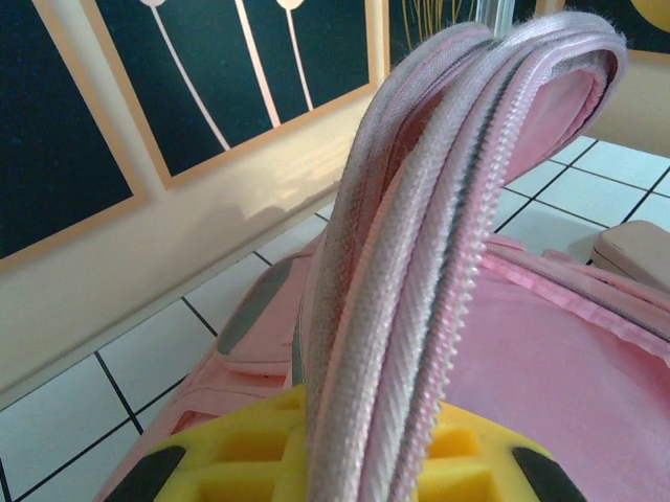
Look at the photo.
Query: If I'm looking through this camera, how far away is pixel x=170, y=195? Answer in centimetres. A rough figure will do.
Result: 45 cm
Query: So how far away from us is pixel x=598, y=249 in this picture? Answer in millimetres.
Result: 427 mm
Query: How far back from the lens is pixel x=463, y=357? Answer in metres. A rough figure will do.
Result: 0.28 m
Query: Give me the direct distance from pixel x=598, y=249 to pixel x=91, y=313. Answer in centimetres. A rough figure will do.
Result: 54 cm
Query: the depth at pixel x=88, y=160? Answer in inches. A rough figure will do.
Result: 15 in
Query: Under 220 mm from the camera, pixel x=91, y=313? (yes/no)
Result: no
